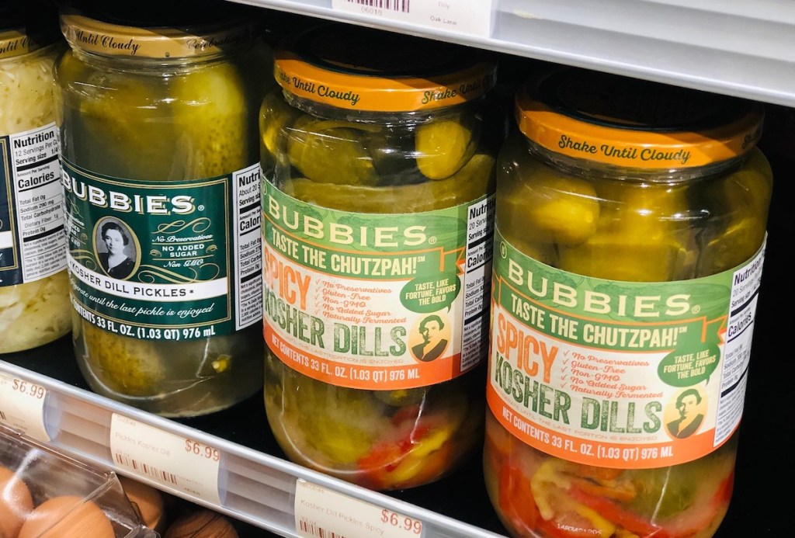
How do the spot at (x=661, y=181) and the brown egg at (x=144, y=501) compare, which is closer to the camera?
The spot at (x=661, y=181), it seems.

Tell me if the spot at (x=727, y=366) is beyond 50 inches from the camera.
no

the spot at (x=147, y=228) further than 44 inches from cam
no

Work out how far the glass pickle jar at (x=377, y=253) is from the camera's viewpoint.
About 22.1 inches from the camera.

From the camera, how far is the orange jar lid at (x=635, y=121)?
Approximately 20.6 inches.

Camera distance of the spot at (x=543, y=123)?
The spot at (x=543, y=123) sits about 20.6 inches away.

